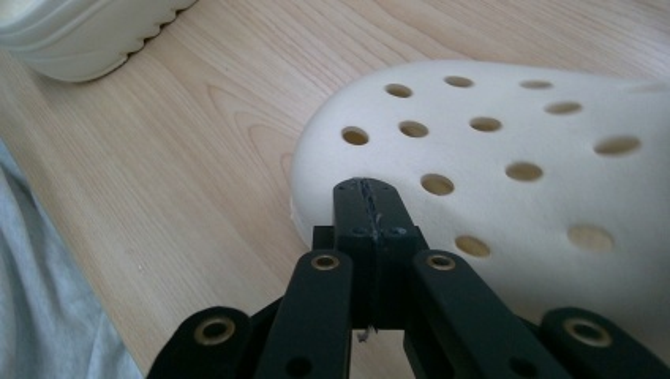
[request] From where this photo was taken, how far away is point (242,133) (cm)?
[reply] Roughly 20 cm.
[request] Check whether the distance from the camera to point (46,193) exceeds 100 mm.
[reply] yes
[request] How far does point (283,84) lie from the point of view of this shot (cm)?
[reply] Depth: 21 cm.
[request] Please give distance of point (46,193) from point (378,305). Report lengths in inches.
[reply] ~9 in
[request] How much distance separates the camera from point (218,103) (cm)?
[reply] 21 cm or so.
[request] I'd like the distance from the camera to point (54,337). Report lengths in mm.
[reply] 178 mm, roughly.
